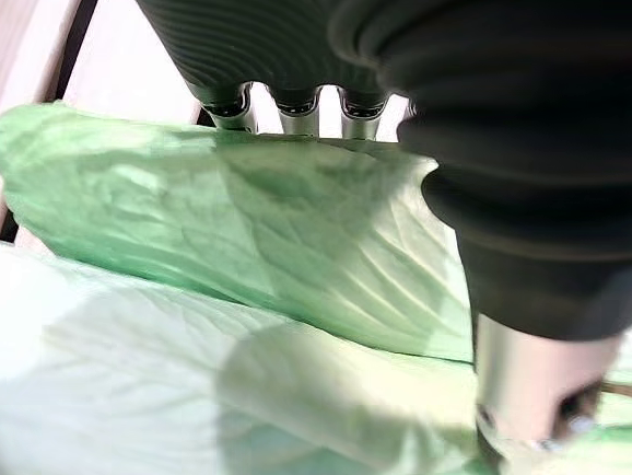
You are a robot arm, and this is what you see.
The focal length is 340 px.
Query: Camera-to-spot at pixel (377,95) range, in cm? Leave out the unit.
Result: 11.4
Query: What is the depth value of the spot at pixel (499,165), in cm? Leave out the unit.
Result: 5.2
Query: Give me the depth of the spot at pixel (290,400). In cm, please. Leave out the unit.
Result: 10.9
